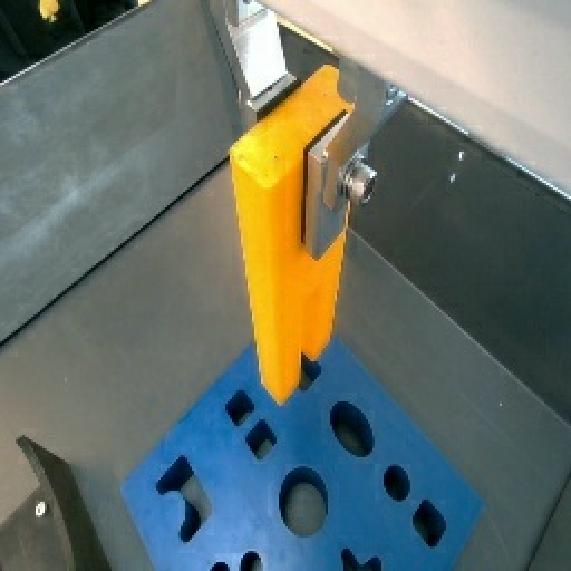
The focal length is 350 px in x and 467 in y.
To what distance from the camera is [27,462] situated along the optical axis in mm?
382

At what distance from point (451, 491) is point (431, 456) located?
0.084 feet

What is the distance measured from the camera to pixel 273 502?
30.3 centimetres

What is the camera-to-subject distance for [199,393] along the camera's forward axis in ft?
1.329

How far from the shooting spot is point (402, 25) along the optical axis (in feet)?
0.218

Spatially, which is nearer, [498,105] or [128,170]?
[498,105]

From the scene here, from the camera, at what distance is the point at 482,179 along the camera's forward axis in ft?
1.138

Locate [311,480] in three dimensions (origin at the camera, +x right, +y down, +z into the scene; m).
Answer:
(0.031, 0.143, 0.339)

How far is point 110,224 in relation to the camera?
0.502 metres

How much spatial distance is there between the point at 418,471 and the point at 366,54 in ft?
0.984

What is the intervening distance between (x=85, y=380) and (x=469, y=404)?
0.446 m

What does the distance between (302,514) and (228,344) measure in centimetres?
16.8

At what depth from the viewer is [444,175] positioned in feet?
1.226

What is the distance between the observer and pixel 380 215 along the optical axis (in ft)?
1.492

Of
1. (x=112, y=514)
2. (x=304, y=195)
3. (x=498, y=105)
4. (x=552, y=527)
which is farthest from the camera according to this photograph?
(x=112, y=514)

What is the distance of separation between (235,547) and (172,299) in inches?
10.00

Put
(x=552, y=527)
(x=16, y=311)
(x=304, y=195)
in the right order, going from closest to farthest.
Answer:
(x=304, y=195) → (x=552, y=527) → (x=16, y=311)

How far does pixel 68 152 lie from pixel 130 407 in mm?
280

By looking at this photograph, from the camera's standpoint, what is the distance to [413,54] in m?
0.067

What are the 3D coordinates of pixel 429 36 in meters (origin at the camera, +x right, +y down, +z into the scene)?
(0.028, -0.035, 0.064)

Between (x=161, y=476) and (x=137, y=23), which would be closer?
(x=161, y=476)

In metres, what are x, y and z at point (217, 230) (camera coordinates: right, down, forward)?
(-0.091, -0.060, 0.513)

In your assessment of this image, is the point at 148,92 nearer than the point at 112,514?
No
